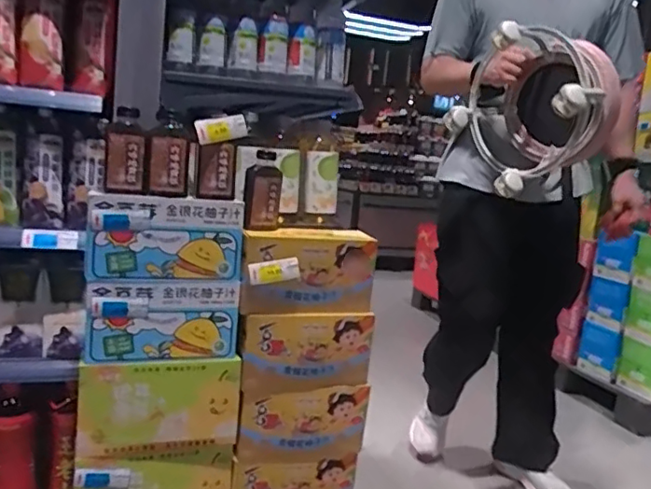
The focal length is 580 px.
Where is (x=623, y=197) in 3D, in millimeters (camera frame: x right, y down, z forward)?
(867, -137, 1679)

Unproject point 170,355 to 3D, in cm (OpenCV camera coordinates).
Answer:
(-30.7, 21.8, 114.0)

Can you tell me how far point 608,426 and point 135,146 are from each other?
2092 millimetres

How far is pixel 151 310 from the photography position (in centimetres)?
111.9

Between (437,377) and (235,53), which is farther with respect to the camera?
(437,377)

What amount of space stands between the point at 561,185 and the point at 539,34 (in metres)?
0.47

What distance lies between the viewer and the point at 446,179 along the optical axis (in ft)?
5.35

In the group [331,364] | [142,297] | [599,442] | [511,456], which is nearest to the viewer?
[142,297]

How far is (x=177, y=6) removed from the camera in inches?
43.91

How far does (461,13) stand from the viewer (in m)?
1.56

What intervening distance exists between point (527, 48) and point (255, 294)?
86.9 centimetres

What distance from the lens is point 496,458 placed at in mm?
1883

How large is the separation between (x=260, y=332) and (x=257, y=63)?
1.892 feet

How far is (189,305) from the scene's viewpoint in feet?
3.71

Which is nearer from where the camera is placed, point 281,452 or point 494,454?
point 281,452

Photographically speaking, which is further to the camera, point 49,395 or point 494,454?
point 494,454

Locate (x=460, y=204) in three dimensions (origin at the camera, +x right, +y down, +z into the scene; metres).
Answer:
(0.375, -0.110, 1.607)

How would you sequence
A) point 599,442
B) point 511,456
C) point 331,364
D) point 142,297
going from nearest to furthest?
point 142,297 → point 331,364 → point 511,456 → point 599,442

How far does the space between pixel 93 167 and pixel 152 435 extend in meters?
0.57

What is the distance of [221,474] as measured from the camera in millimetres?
1214

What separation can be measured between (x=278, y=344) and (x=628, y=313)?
1765 mm

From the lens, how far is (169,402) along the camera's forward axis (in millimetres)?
1129

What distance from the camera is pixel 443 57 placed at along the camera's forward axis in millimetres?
1616
